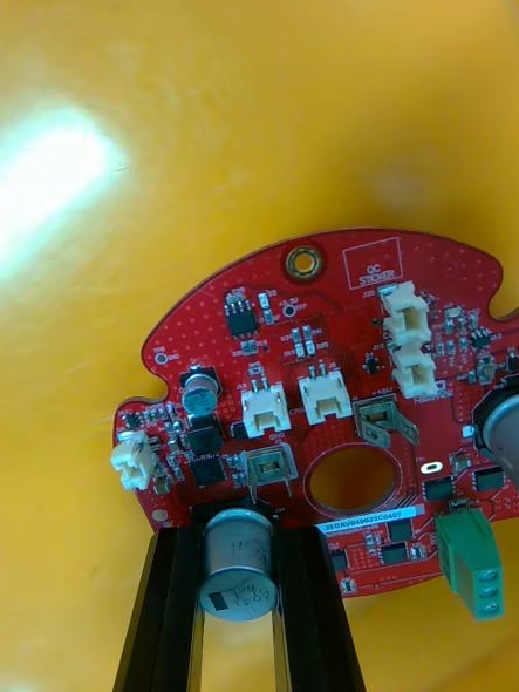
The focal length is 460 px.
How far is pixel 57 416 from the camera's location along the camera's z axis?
0.347 ft

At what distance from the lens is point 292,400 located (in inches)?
3.78

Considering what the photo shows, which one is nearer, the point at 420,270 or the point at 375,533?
the point at 420,270

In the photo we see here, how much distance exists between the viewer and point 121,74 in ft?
0.280

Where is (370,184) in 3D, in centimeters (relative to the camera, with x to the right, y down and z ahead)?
(2.3, -3.4, 9.5)

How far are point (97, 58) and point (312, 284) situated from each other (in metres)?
0.060

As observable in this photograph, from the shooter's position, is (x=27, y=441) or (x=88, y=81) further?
(x=27, y=441)

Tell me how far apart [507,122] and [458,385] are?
0.180 feet

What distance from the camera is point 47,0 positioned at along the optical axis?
8.1cm

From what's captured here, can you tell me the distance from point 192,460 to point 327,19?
93 mm

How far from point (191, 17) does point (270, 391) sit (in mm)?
74

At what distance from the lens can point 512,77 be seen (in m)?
0.091

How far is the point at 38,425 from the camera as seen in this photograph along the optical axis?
106 millimetres

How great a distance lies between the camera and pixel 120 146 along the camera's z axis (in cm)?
8.9

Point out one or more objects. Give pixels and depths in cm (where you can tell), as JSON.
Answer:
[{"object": "metal can component", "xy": [237, 564]}, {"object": "red circuit board", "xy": [322, 337], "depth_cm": 9.1}]

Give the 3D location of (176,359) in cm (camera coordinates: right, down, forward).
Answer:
(-1.7, 0.3, 9.2)

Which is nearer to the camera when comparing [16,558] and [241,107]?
[241,107]

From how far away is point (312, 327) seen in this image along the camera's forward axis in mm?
90
